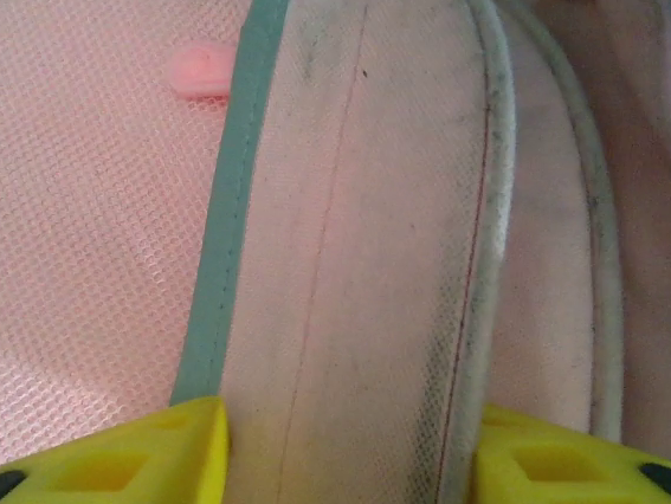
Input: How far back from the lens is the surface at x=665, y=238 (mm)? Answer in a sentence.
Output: The camera sees the surface at x=665, y=238 at a depth of 94mm.
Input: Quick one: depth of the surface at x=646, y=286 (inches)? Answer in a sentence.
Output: The surface at x=646, y=286 has a depth from the camera of 3.8in.
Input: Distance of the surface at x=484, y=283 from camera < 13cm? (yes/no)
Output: yes
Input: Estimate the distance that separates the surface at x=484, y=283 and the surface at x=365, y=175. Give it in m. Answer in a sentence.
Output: A straight line from the surface at x=484, y=283 to the surface at x=365, y=175 would be 0.028m long.
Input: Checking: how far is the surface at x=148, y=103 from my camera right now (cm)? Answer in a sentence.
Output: Seen from the camera, the surface at x=148, y=103 lies at a depth of 10.3cm.
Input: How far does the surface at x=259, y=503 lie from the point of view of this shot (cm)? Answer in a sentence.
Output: Measured from the camera, the surface at x=259, y=503 is 8.2cm away.
